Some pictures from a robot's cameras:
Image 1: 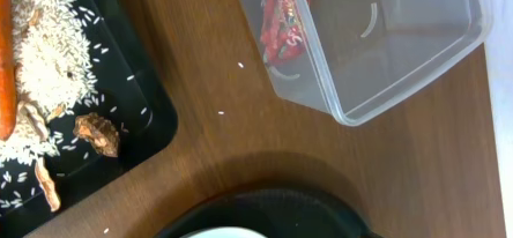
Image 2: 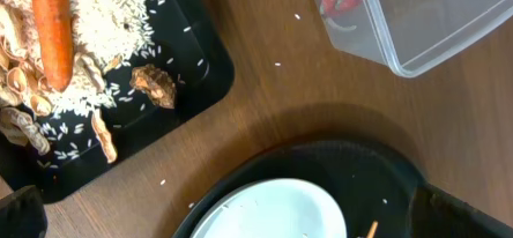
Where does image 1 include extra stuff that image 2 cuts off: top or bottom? top
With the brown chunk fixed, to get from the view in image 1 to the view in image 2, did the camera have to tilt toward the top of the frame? no
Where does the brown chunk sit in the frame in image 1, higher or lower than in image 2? lower
